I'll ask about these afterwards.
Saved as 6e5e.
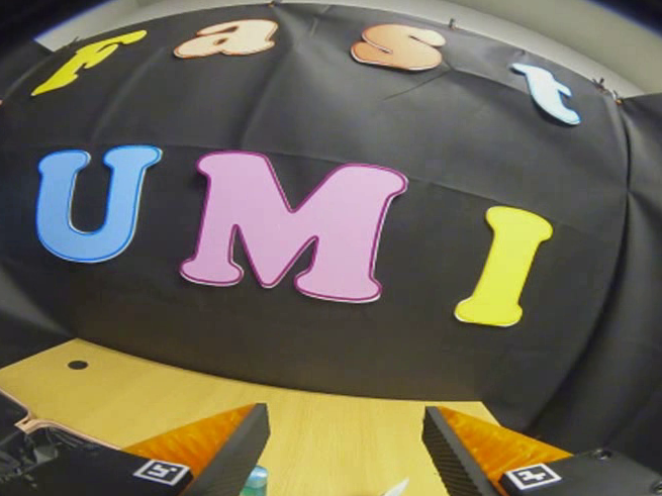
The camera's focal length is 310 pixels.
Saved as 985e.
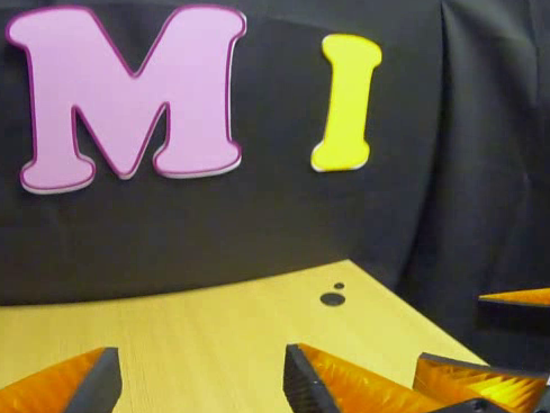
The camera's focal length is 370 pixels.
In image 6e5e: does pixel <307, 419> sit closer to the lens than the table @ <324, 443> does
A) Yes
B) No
B)
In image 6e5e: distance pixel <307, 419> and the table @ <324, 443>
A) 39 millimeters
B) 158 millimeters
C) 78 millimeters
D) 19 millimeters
C)
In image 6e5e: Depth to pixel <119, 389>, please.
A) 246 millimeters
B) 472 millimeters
B)
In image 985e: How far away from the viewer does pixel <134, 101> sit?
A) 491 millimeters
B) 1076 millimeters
A)
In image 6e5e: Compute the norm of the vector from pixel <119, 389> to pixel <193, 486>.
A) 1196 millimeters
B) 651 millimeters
B)
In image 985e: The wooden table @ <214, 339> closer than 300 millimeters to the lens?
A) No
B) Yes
A)
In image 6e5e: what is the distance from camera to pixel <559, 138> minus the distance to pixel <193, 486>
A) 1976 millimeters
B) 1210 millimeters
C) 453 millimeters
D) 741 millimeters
C)
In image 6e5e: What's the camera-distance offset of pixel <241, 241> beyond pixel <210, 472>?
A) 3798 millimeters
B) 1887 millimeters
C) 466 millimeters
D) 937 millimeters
C)
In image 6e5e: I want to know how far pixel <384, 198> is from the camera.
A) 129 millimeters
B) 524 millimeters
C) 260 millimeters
B)
